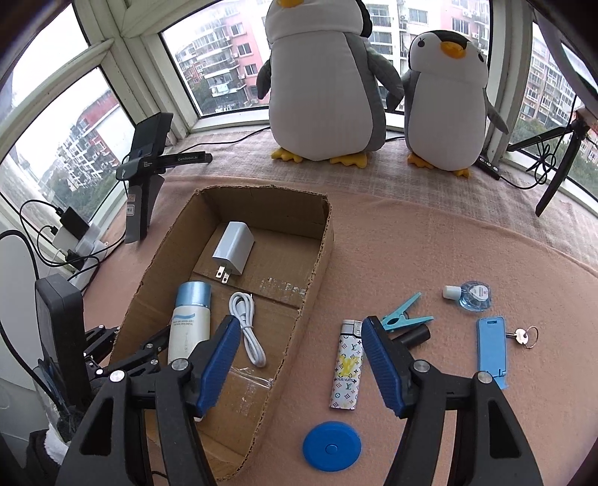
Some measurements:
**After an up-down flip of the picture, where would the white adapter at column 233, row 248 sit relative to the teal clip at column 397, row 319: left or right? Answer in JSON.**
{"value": "left"}

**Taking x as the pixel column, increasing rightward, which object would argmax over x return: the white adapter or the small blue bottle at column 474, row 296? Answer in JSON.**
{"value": "the small blue bottle"}

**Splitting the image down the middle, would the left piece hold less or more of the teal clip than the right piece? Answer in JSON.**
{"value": "less"}

